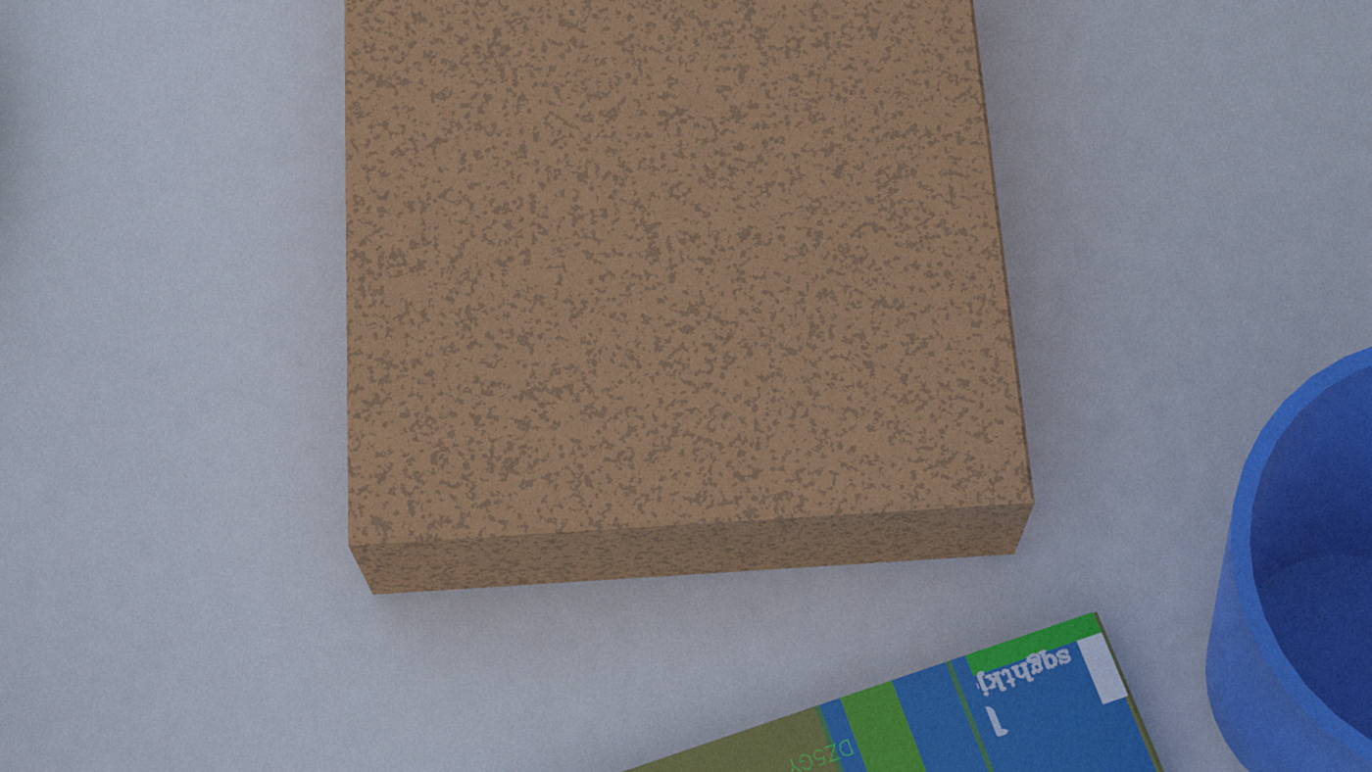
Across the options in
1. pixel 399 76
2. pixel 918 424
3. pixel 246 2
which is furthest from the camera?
pixel 246 2

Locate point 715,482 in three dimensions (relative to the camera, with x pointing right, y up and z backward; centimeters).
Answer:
(0.5, -1.7, -41.5)

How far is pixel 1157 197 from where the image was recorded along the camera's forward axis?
18.55 inches

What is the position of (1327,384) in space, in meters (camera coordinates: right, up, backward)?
(0.104, 0.000, -0.371)

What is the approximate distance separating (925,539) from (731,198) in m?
0.074

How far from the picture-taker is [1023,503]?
16.28 inches

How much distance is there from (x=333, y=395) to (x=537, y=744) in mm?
82

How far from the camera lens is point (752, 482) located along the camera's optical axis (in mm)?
415

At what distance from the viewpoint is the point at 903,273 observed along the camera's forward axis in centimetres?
43.0

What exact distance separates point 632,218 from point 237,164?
3.72 inches

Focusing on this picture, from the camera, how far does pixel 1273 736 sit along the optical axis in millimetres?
385

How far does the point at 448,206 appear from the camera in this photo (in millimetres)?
436

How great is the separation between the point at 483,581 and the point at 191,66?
0.436ft

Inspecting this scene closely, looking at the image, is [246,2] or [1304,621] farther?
[246,2]

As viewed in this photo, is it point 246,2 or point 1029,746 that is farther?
point 246,2

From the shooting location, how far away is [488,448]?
0.418 meters

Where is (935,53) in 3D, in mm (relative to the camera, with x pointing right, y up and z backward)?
(49, 65, -447)

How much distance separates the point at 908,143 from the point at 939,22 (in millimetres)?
27

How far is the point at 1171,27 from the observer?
486 mm

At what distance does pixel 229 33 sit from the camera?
1.603 ft

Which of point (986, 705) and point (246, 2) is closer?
point (986, 705)

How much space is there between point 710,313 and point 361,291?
6.6 cm

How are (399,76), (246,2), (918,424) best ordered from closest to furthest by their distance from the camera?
(918,424), (399,76), (246,2)
